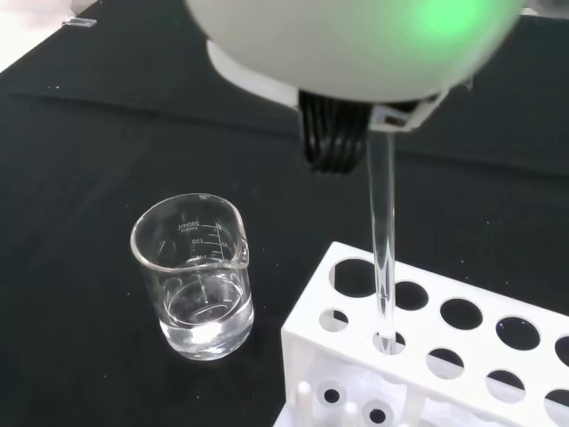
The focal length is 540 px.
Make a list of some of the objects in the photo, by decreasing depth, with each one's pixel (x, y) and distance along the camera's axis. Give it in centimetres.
- glass beaker: [191, 251], 38.4 cm
- white test tube rack: [336, 375], 35.7 cm

